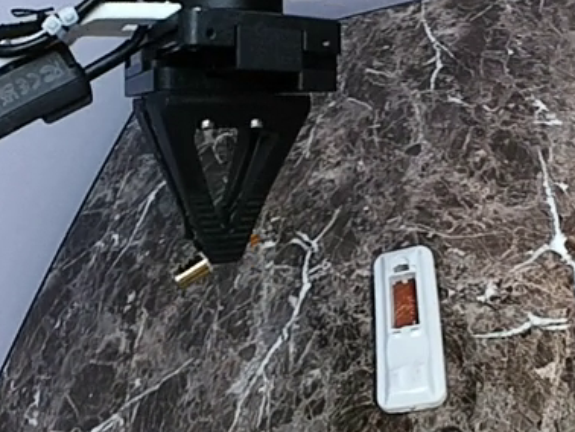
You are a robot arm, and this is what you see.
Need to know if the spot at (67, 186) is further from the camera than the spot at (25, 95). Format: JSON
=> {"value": true}
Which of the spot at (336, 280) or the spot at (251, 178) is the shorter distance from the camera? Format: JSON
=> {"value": "spot at (251, 178)"}
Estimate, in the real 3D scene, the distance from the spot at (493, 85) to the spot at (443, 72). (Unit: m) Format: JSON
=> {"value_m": 0.067}
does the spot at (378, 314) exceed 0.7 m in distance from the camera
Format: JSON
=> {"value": false}
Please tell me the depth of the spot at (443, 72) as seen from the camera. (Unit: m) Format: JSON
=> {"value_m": 0.553}
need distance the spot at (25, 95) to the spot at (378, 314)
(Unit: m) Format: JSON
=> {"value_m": 0.302}
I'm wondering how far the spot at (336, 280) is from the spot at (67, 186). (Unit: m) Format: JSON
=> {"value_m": 0.462}
